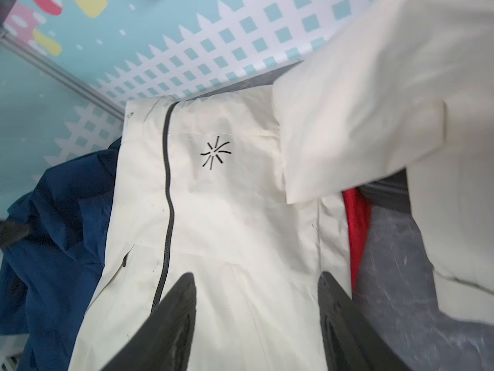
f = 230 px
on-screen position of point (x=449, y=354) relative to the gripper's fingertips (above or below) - Below.
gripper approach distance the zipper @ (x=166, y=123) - 31.5 centimetres.
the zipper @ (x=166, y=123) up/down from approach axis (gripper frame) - Down by 3.4 centimetres.
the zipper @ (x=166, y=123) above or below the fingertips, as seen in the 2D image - Above.
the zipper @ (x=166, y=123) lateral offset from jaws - Left by 16.1 centimetres.
